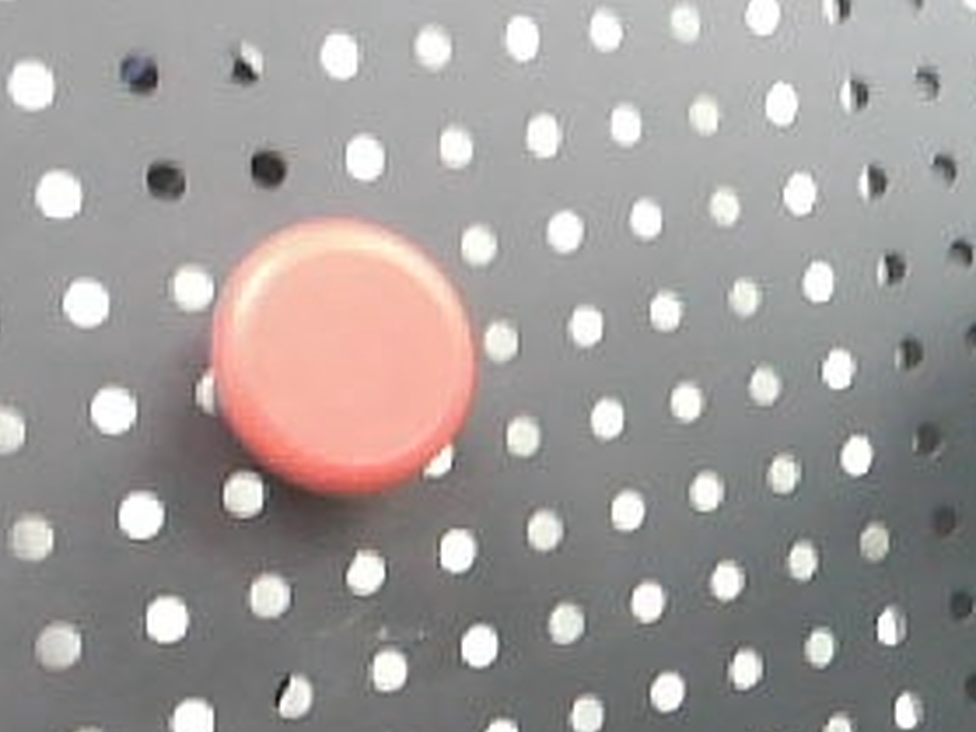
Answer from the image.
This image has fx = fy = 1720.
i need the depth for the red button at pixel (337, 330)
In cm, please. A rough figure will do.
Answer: 25 cm
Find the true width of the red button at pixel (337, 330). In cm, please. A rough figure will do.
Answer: 4 cm
